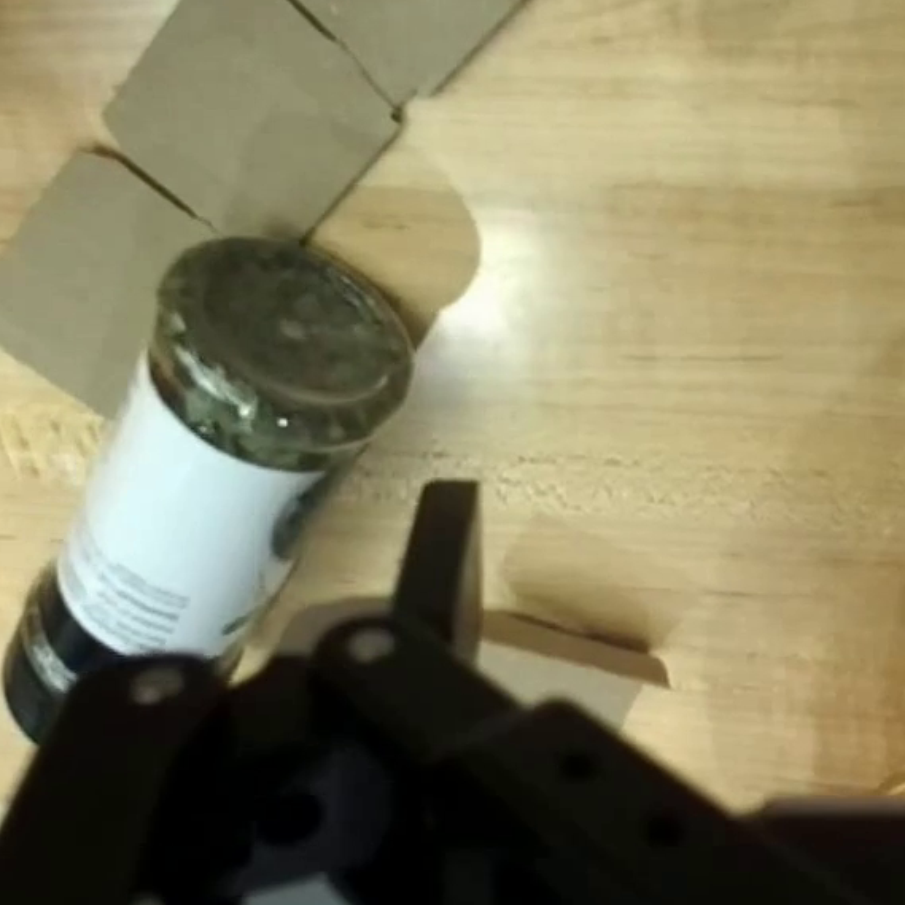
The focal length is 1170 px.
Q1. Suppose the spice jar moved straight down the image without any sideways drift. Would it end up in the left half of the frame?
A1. Yes.

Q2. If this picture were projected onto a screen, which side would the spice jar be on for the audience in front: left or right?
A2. Left.

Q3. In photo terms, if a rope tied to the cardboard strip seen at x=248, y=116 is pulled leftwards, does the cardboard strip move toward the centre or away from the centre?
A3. Away from the centre.

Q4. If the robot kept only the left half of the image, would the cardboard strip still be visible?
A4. Yes.

